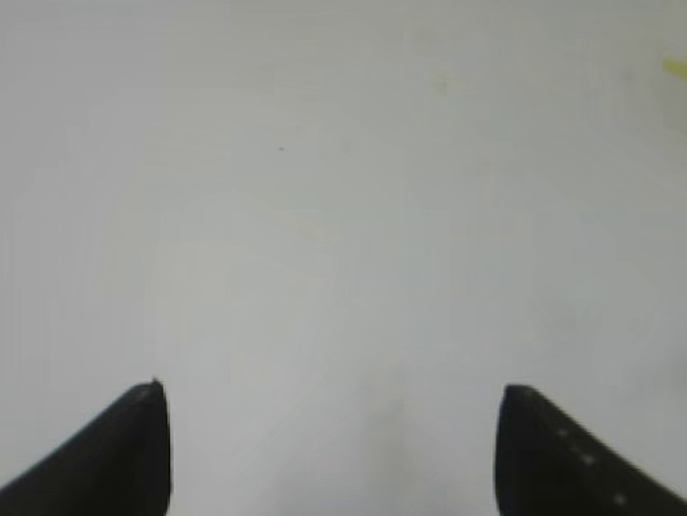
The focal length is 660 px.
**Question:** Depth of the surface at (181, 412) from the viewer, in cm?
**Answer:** That's 32 cm.

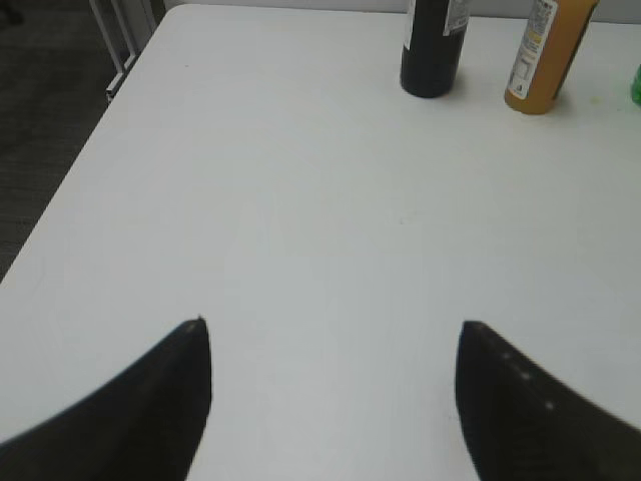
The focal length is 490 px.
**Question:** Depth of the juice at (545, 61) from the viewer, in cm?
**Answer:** That's 47 cm.

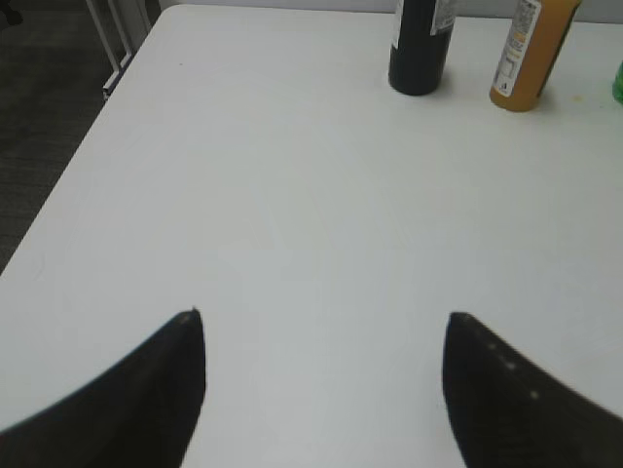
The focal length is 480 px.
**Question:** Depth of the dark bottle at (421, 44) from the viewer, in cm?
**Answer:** That's 48 cm.

